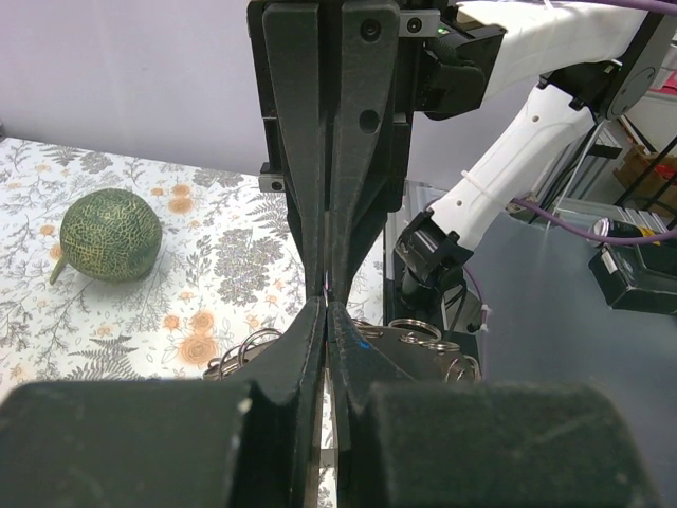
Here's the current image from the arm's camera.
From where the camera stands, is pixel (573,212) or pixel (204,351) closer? pixel (204,351)
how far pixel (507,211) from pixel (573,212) 145mm
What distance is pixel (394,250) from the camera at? 676mm
